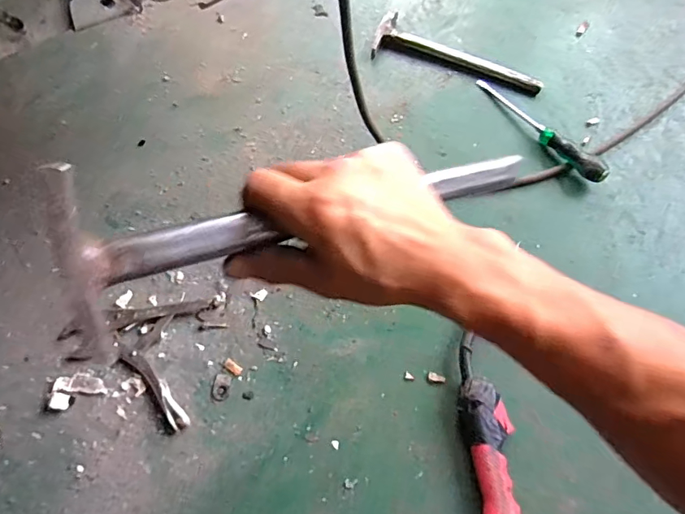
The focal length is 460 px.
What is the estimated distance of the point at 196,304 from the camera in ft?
2.128

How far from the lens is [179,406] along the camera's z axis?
0.608 metres

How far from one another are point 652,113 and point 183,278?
2.756ft

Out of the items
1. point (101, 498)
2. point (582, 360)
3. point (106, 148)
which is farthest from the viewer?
point (106, 148)

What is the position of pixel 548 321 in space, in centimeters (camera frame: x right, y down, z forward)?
(10.3, 3.2, 23.1)

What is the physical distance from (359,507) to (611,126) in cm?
72.4

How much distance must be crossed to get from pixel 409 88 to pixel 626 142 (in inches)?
14.88

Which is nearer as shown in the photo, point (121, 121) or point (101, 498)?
point (101, 498)

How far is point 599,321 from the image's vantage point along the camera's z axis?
0.231 metres

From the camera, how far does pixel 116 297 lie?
657 millimetres

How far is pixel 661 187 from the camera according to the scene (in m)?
0.745

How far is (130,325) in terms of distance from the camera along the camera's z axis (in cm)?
64.3

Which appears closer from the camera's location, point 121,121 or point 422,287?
point 422,287

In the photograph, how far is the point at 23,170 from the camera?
0.785 meters

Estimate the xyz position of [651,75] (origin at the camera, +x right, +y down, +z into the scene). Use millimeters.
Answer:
(565, -333, 844)

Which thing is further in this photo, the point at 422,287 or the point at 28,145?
the point at 28,145

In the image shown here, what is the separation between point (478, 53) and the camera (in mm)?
851

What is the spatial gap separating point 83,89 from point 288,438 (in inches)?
27.26

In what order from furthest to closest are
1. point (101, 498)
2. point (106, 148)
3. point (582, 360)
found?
point (106, 148) > point (101, 498) > point (582, 360)

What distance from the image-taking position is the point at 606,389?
22.2 centimetres

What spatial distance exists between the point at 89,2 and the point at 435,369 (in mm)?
550

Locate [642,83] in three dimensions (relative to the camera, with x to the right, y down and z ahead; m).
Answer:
(0.541, -0.314, 0.833)

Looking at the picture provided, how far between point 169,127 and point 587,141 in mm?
704
